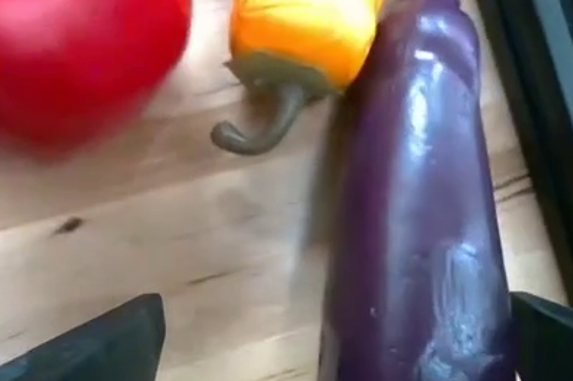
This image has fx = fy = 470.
The horizontal direction the purple eggplant must move in the image to reach the orange pepper is left.
Toward the purple eggplant, the orange pepper must move in the image in this vertical direction: down.
